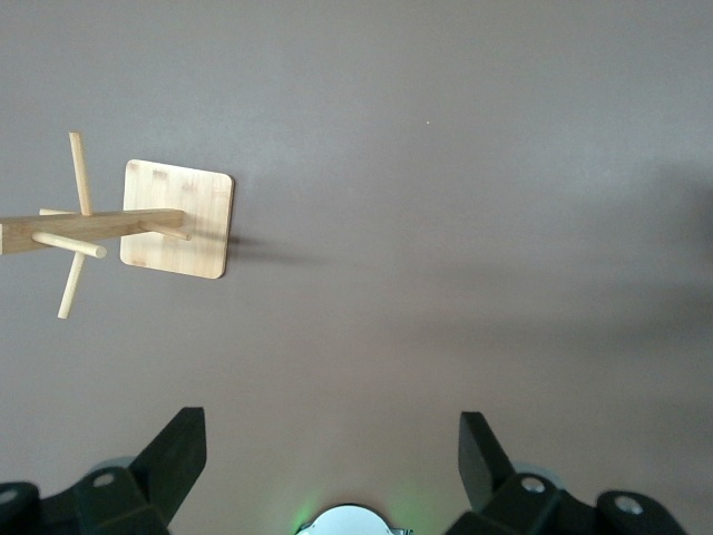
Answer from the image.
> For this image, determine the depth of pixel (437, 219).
649 mm
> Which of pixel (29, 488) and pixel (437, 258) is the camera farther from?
pixel (437, 258)
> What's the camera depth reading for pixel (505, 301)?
666 mm
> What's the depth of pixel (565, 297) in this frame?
664 mm
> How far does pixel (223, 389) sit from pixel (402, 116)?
510 mm
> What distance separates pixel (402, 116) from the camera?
626 mm
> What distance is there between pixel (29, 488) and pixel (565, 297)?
684 mm
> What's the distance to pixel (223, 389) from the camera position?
700 mm
